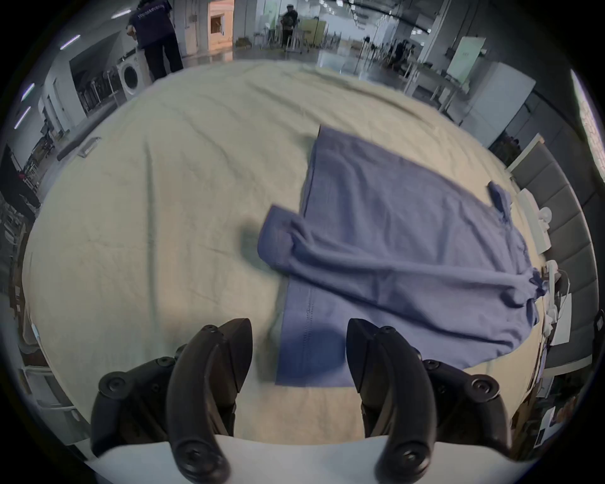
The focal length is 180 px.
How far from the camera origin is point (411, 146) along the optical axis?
0.264 m

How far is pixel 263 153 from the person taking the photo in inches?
7.64

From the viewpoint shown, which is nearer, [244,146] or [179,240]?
[179,240]

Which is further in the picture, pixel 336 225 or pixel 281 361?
pixel 336 225

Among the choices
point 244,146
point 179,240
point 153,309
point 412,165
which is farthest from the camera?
point 412,165

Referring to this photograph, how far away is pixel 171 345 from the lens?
103 millimetres

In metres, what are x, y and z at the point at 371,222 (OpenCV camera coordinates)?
(0.069, -0.020, 0.171)

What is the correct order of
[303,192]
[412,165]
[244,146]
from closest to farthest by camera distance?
[303,192] < [244,146] < [412,165]

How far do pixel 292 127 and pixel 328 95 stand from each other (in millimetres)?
197

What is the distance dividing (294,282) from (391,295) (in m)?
0.094

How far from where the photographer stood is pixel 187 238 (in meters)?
0.141

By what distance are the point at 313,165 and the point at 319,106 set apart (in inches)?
7.27

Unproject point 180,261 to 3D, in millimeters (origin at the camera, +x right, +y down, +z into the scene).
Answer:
(-106, 16, 132)

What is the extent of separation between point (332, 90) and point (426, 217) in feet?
1.267

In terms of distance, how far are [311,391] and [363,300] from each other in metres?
0.091

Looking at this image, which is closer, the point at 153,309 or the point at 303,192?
the point at 153,309

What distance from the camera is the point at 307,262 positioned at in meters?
0.148

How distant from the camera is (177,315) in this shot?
0.114 meters

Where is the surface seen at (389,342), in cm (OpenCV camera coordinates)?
(4.2, 4.9, 7.2)

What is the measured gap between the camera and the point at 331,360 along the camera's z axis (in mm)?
121

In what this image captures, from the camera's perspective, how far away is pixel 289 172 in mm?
185

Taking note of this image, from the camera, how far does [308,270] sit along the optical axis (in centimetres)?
14.6

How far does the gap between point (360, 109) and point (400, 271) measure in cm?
34.4
